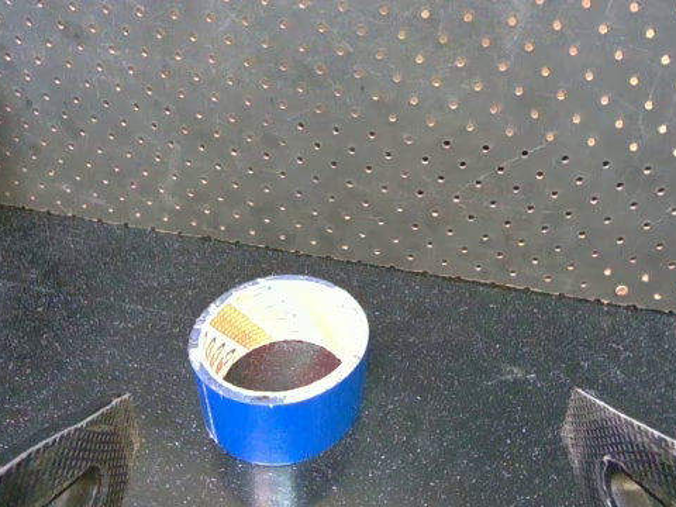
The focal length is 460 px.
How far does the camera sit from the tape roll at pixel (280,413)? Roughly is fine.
about 20cm
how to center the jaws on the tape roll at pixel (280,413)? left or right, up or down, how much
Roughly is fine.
left: 3cm and down: 8cm
